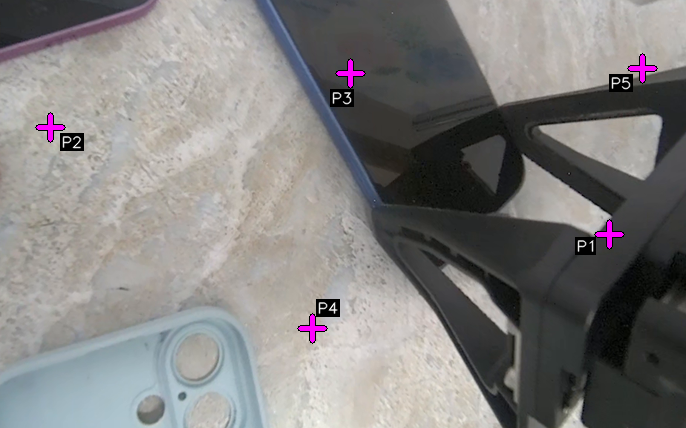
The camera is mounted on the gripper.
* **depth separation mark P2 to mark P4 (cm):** 3.7
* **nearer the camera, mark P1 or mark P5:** mark P1
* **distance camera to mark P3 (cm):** 17.9
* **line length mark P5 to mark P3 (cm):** 18.1
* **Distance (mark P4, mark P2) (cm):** 10.2
